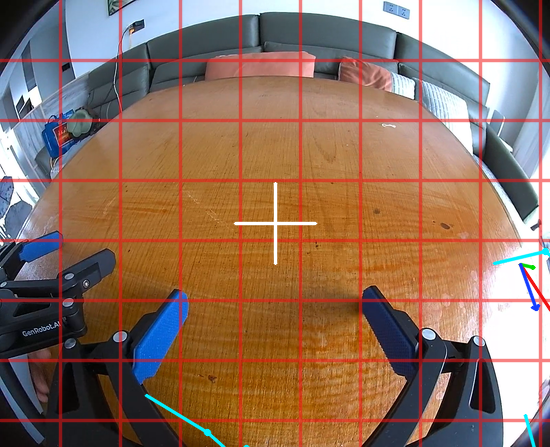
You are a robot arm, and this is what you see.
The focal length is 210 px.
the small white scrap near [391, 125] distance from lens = 24.1 centimeters
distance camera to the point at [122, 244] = 13.2 centimeters
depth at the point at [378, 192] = 15.8 centimeters
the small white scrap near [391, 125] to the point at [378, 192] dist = 16.5 centimeters
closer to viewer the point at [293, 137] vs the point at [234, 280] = the point at [234, 280]
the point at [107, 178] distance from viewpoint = 18.5 centimeters
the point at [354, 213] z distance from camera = 14.5 centimeters
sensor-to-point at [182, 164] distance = 18.5 centimeters
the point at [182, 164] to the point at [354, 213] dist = 16.1 centimeters
